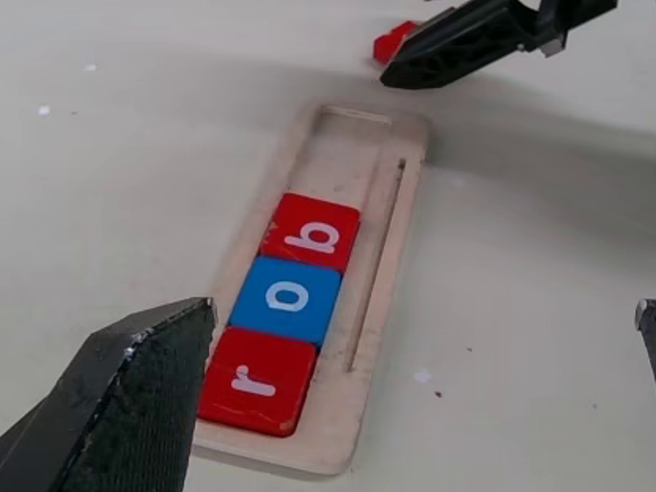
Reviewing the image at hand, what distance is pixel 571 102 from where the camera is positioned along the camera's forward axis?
28.8 centimetres

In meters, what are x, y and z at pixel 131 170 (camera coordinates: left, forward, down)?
(0.074, 0.243, -0.028)

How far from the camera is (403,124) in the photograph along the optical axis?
0.881 feet

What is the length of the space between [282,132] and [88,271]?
0.097m

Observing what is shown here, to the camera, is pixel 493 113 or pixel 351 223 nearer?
pixel 351 223

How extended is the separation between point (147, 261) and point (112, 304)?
0.77 inches

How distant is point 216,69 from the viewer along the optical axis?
287mm

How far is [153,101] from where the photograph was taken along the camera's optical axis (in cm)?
26.9

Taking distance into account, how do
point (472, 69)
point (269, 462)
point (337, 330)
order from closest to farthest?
1. point (269, 462)
2. point (337, 330)
3. point (472, 69)

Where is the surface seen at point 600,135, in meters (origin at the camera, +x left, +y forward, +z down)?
(-0.123, 0.274, -0.050)

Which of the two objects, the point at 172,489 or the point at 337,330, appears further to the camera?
the point at 337,330

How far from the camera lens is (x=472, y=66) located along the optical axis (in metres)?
0.272

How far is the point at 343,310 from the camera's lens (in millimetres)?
205

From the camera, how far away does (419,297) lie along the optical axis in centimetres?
21.3

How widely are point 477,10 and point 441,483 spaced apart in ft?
0.616

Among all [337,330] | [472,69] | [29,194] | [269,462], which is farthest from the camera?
[472,69]

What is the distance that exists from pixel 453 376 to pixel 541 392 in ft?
0.093

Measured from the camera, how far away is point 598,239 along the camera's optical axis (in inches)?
9.23

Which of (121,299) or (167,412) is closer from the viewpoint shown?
(167,412)

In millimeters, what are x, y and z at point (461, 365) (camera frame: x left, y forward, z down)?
(-43, 196, 39)

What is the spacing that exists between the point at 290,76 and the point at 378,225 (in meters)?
0.097

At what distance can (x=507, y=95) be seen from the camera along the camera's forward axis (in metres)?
0.289

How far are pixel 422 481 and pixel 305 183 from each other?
0.122 metres
